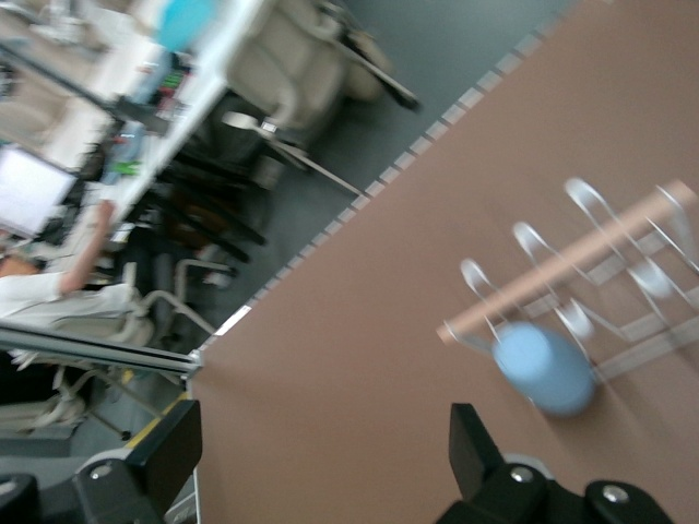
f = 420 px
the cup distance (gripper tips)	11.3 inches
